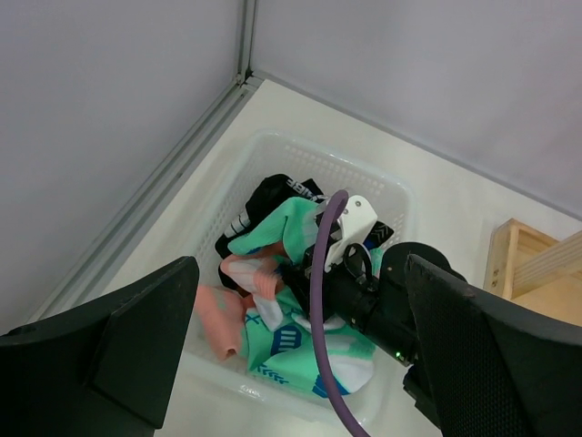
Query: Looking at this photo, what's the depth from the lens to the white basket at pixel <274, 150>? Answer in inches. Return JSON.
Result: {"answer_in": 21.5}
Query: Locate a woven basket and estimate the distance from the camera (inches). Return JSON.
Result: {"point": null, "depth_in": null}
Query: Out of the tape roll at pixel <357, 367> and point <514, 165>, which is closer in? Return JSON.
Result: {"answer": null}
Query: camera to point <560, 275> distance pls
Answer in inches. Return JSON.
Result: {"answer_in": 18.6}
